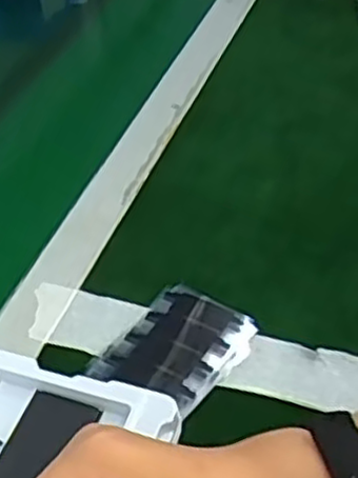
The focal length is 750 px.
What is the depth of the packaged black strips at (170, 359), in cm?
47.0
